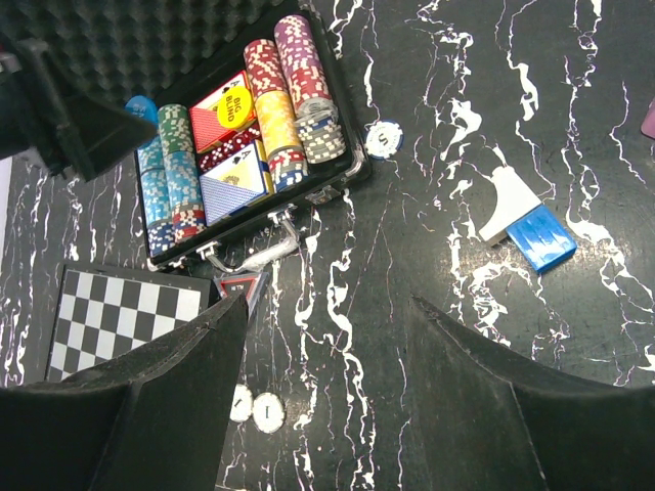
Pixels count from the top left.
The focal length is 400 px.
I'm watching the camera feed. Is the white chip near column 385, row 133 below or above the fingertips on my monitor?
above
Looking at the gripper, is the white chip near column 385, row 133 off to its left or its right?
right
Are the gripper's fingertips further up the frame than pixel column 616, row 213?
nope
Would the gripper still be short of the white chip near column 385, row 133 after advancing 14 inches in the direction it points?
nope
